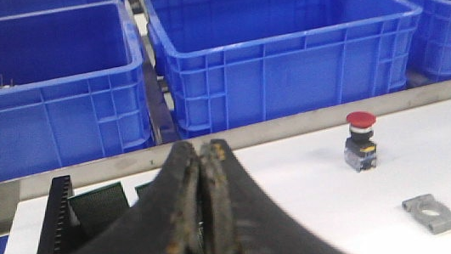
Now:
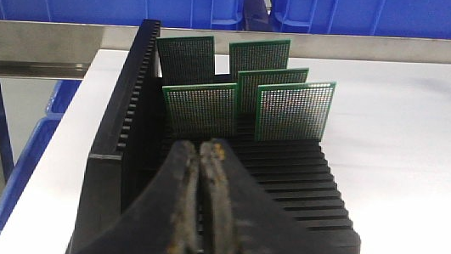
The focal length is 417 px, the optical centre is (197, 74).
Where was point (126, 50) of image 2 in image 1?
[45, 196]
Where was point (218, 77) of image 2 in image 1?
hidden
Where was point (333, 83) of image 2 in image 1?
hidden
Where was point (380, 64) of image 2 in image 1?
[279, 142]
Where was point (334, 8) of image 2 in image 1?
[226, 107]
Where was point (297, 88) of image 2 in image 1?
hidden
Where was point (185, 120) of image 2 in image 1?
out of view
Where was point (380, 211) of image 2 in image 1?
out of view
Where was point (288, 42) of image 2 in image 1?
hidden
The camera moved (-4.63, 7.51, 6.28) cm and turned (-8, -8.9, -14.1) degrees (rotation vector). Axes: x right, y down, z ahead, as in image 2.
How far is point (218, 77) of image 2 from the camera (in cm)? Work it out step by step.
Match in image 1: hidden, so can't triangulate
Depth ≈ 47.6 cm
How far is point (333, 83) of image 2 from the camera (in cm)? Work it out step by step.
Match in image 1: hidden, so can't triangulate
Depth ≈ 32.7 cm
